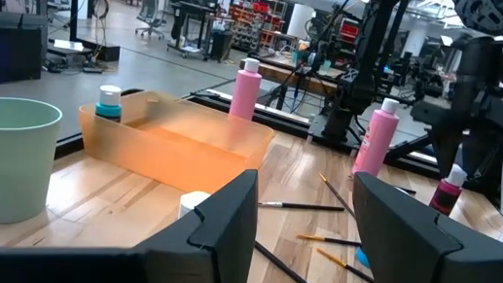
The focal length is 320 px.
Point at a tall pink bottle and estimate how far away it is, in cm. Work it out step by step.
Pixel: (383, 123)
Endpoints: (366, 133), (391, 142)
Size in pixels = √((391 - 366)² + (142 - 133)²) = 27 px
True size ≈ 4.9 cm
Depth = focal length × true size / size in pixels = 320 × 4.9 / 27 = 58.1 cm
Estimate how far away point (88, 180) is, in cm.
40.7
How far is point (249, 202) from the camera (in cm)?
8.7
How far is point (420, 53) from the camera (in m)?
3.80
